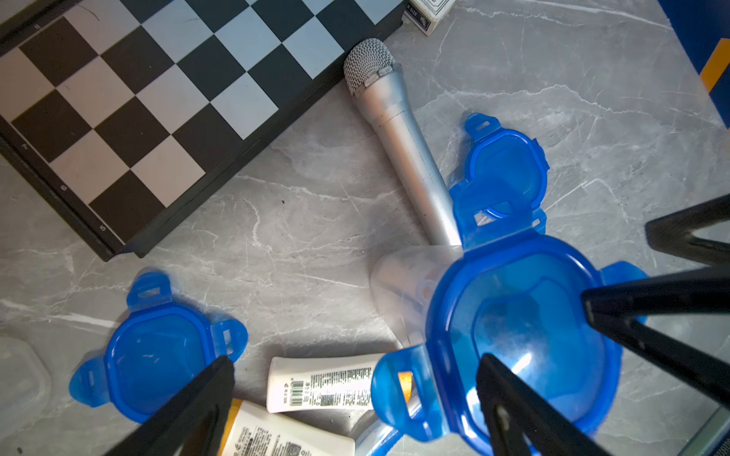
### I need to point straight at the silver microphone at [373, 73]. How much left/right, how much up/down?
For a straight-on approach to the silver microphone at [373, 73], shift the end effector 1.4 cm right and 9.7 cm up.

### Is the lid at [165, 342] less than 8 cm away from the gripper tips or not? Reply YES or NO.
NO

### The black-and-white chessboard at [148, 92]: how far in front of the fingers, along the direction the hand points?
In the pointing direction, the distance still to close between the jaws and the black-and-white chessboard at [148, 92] is 14.4 cm.

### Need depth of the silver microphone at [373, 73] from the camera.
The silver microphone at [373, 73] sits 20.4 cm from the camera.

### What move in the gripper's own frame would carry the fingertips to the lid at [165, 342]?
The fingertips will meet the lid at [165, 342] after a gripper-frame move of 15.2 cm left, 8.3 cm down and 8.0 cm forward.

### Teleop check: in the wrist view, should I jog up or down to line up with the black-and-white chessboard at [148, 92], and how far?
Measured in the wrist cam image, the black-and-white chessboard at [148, 92]'s vertical distance from the end effector's aim line is 8.4 cm up.

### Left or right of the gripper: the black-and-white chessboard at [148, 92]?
To line up with the black-and-white chessboard at [148, 92], the gripper must shift left.

